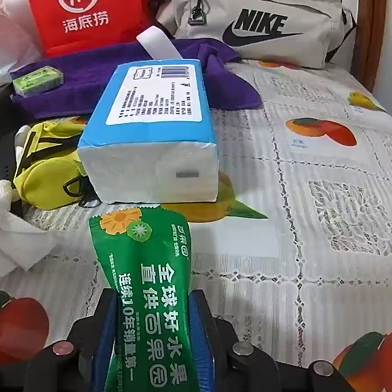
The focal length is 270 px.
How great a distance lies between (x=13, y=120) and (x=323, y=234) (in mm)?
356

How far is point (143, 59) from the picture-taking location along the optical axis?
0.431 meters

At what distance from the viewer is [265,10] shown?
38.2cm

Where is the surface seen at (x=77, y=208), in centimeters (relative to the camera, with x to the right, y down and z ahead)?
(-9.0, 0.8, 19.2)

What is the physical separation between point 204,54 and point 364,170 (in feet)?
0.838

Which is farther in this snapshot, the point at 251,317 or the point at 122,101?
the point at 122,101

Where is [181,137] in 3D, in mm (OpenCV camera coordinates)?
(-8, -35, 160)

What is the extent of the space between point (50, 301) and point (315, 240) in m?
0.179

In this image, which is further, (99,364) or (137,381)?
(137,381)

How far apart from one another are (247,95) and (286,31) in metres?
0.224

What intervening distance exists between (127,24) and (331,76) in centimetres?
38.4

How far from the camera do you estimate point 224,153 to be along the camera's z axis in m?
0.239

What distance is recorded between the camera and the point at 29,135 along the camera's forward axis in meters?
0.227

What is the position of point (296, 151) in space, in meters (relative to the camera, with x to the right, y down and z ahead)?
(0.096, -0.043, 0.243)

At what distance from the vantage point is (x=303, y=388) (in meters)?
0.062

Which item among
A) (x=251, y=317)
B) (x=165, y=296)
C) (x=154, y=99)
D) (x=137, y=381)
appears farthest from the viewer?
(x=154, y=99)

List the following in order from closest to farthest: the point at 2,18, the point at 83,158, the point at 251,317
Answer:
the point at 251,317
the point at 83,158
the point at 2,18

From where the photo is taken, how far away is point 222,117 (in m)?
0.285

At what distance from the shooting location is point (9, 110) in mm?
269

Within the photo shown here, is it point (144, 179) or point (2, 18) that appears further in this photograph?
point (2, 18)

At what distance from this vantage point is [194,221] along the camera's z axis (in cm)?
18.4

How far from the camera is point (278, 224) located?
0.183 meters

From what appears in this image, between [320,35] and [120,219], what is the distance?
0.493 meters
